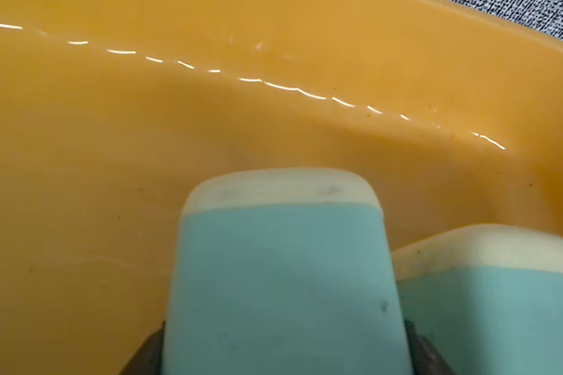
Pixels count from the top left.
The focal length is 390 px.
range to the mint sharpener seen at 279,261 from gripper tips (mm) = 30
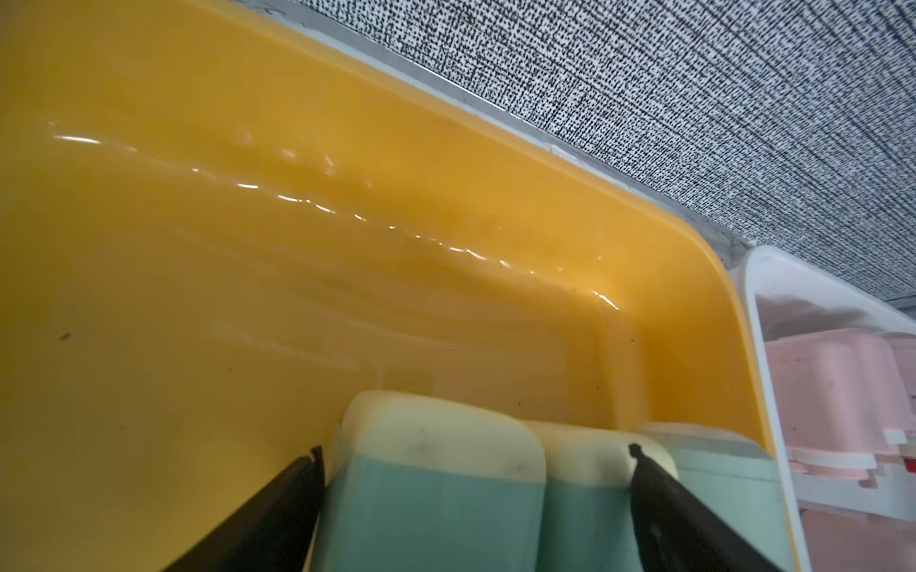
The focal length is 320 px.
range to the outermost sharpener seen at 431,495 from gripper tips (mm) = 23
